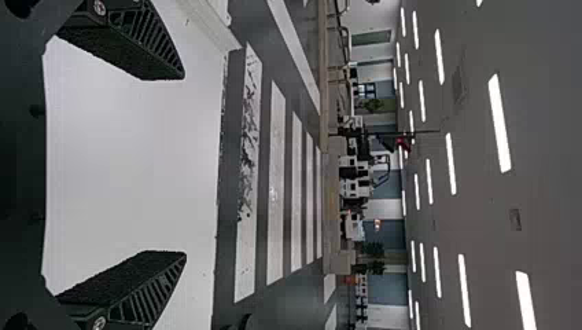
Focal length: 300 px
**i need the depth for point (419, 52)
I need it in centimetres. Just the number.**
886.7

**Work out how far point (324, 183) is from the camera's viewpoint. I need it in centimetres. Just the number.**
689.3

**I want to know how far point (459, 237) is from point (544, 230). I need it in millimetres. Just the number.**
3011

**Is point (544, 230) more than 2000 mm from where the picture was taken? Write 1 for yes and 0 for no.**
1

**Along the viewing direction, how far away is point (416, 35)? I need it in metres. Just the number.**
8.942

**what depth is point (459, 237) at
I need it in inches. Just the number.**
226.1

